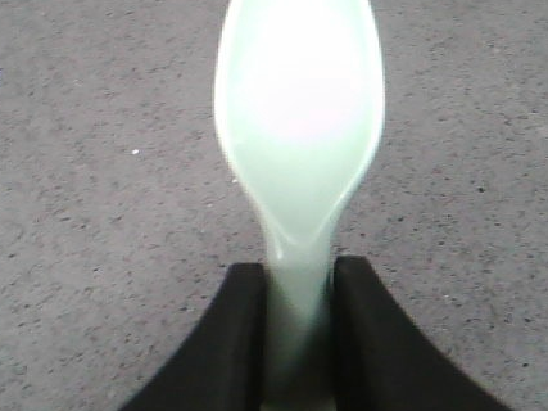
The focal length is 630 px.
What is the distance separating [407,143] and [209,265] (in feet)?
0.507

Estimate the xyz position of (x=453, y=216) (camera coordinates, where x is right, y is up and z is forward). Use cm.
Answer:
(11.5, -0.7, 40.5)

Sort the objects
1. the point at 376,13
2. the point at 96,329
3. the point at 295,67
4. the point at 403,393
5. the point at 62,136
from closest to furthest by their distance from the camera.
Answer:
1. the point at 403,393
2. the point at 295,67
3. the point at 96,329
4. the point at 62,136
5. the point at 376,13

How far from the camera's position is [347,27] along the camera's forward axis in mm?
108

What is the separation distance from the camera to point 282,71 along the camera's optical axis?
110 mm

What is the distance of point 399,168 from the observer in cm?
41.8

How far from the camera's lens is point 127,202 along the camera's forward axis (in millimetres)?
411

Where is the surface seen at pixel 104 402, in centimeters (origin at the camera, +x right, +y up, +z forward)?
(-9.3, -10.8, 36.8)

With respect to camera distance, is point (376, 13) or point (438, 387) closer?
point (438, 387)

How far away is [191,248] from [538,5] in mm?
315

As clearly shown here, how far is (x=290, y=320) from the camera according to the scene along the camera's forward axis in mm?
111

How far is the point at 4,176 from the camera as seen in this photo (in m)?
0.418

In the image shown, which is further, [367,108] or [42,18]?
[42,18]

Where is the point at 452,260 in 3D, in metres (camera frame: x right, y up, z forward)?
(0.111, -0.034, 0.395)

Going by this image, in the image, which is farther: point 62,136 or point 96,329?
point 62,136

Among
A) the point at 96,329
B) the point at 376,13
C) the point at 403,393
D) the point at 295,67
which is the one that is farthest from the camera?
the point at 376,13

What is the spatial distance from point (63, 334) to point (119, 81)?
174 mm

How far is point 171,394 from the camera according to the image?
0.253 ft

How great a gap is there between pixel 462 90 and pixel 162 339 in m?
0.260

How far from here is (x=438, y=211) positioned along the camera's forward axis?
1.335ft

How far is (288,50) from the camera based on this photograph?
4.31 inches
